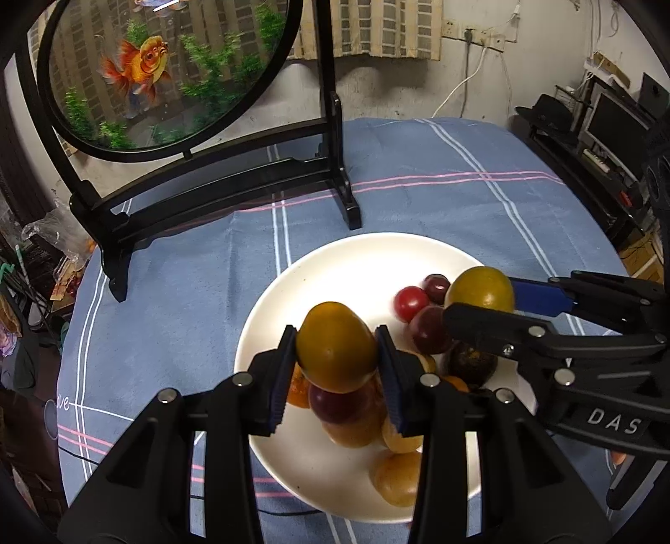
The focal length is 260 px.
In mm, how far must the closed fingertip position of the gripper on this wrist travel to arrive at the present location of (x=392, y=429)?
85

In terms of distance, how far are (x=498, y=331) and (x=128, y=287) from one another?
1.301ft

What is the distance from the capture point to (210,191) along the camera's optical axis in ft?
0.94

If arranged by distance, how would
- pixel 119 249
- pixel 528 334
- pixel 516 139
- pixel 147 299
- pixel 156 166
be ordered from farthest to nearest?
pixel 156 166 → pixel 516 139 → pixel 119 249 → pixel 147 299 → pixel 528 334

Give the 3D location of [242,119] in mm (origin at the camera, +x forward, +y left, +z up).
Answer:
(790, 337, 531)

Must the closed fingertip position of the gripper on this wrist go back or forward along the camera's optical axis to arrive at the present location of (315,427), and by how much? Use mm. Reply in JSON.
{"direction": "forward", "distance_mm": 45}

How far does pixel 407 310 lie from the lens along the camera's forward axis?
8.25 inches

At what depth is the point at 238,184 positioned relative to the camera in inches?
11.56

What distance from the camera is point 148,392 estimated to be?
0.19 metres

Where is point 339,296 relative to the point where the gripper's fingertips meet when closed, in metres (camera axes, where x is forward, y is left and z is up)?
(0.109, -0.005, 0.006)

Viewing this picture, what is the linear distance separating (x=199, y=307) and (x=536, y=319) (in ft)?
0.92

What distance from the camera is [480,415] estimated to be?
0.06 m

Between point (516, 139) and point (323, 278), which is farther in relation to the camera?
point (516, 139)

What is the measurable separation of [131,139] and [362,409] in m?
0.33

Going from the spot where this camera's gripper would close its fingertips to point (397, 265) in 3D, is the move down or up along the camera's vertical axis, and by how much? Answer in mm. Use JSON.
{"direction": "up", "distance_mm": 34}

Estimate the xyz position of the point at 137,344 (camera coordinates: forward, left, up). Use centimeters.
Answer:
(22.0, 22.5, -9.1)

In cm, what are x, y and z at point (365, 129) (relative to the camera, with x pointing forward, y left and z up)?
(42.1, -5.6, 24.8)

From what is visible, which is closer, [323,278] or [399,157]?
[323,278]

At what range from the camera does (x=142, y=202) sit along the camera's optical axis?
0.36m

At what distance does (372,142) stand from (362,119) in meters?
0.10

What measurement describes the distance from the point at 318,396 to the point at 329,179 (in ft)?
0.88

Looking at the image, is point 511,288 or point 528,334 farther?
point 511,288

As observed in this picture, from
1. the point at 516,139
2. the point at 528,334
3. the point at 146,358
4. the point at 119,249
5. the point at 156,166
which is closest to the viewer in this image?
the point at 528,334

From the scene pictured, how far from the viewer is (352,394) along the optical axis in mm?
135

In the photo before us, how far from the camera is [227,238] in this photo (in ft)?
0.98

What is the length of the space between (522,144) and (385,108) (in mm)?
597

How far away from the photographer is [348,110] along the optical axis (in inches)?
33.27
